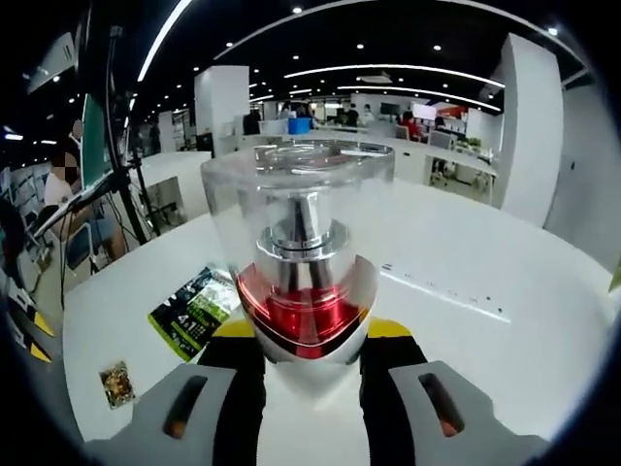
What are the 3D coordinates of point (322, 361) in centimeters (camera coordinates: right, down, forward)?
(0.4, 4.9, 6.4)

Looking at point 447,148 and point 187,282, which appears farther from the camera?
point 447,148

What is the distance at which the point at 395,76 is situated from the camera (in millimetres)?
4024

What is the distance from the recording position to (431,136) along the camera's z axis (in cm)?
288.3

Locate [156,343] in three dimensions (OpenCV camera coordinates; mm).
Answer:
(-214, 158, 188)

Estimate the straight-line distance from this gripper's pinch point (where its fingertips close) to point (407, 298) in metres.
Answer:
0.196

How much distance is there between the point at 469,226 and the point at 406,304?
0.369 metres

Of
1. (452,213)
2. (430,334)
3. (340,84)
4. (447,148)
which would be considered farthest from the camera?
(340,84)

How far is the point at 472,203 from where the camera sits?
588 mm

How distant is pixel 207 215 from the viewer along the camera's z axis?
0.527 m

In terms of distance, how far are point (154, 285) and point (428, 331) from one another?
0.445m

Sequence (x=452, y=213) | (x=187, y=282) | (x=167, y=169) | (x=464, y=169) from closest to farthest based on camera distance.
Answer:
(x=187, y=282) → (x=452, y=213) → (x=167, y=169) → (x=464, y=169)

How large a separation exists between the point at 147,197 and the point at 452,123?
6.003 m

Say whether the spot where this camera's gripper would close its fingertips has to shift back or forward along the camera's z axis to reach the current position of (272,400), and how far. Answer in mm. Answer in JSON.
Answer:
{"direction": "forward", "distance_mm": 24}

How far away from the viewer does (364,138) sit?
2.533m

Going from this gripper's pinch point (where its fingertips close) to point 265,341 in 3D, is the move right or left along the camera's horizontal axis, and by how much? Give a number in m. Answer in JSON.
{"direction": "left", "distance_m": 0.029}

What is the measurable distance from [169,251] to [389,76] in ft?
19.887

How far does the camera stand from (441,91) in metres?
3.699

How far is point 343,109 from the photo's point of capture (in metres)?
4.937

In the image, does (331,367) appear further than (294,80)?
No

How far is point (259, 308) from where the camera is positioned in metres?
0.065

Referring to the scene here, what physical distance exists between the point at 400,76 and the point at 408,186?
548.9 cm

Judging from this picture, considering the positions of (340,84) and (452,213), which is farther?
(340,84)

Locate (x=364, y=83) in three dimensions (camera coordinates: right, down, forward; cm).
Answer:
(143.0, -397.6, 442.5)

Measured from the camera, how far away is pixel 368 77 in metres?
4.278

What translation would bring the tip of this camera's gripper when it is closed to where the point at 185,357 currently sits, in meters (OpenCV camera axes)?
(-0.167, 0.104, 0.052)

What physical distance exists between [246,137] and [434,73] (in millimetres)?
4665
